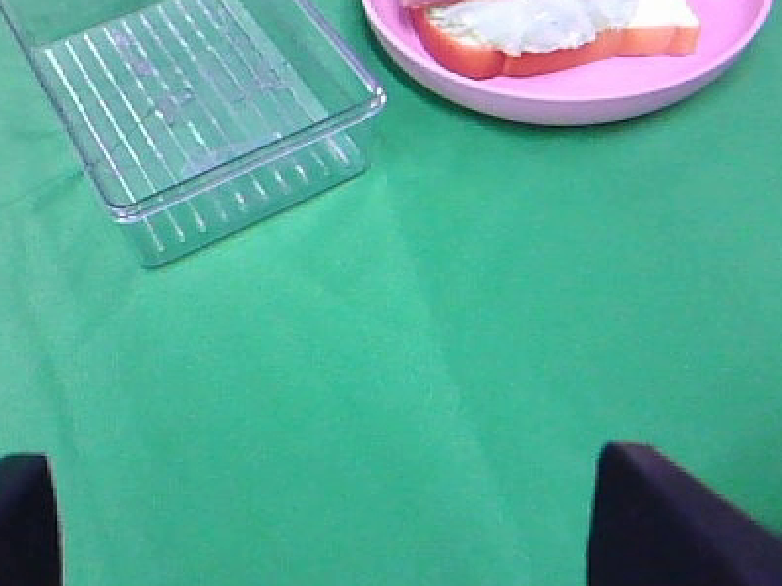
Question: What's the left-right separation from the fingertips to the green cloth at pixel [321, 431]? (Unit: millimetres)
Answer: right: 4 mm

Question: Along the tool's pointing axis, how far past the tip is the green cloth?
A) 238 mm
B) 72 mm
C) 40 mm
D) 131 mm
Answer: A

